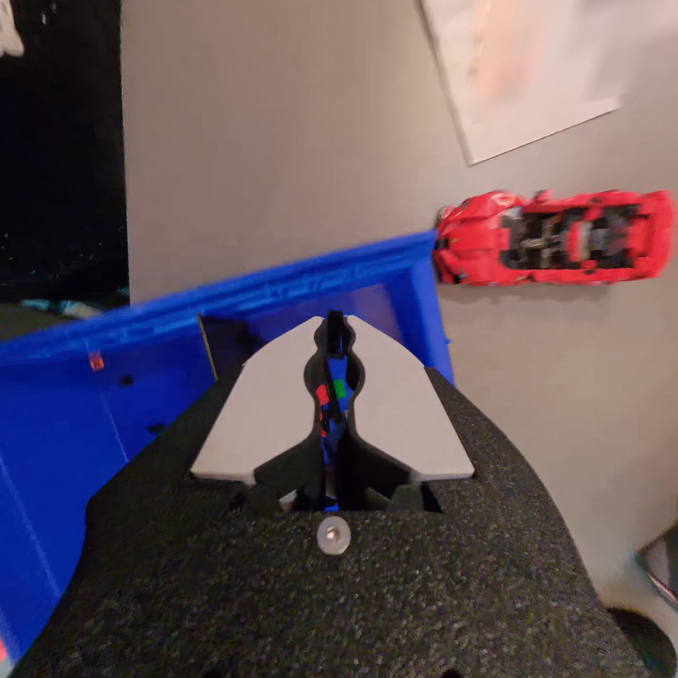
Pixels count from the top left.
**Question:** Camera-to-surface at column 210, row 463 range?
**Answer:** roughly 6.5 cm

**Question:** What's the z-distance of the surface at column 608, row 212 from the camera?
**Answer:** roughly 21.9 cm

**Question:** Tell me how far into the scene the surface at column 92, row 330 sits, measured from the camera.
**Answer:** roughly 14.7 cm

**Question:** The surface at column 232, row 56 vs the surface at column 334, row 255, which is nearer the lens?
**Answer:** the surface at column 334, row 255

